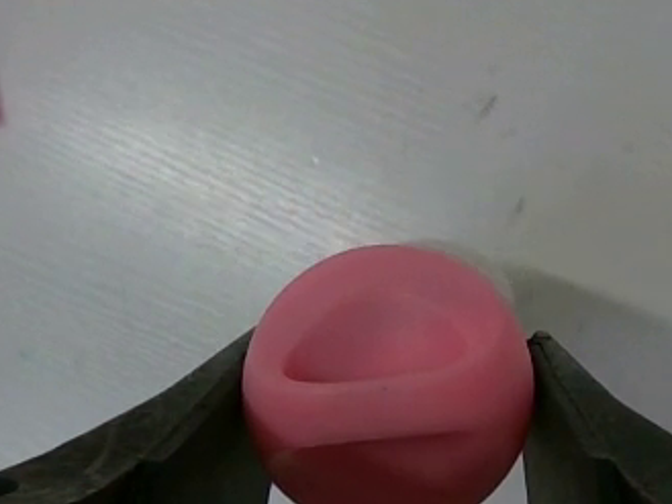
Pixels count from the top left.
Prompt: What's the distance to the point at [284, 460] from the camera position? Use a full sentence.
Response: The point at [284, 460] appears at a camera distance of 0.120 m.

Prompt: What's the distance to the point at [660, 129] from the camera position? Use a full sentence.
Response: The point at [660, 129] appears at a camera distance of 0.251 m.

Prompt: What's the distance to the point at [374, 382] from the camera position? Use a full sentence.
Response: The point at [374, 382] appears at a camera distance of 0.118 m.

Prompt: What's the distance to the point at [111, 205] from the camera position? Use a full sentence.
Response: The point at [111, 205] appears at a camera distance of 0.300 m.

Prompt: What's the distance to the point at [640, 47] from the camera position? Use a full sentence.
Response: The point at [640, 47] appears at a camera distance of 0.254 m.

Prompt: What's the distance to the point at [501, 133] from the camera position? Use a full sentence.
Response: The point at [501, 133] appears at a camera distance of 0.264 m.

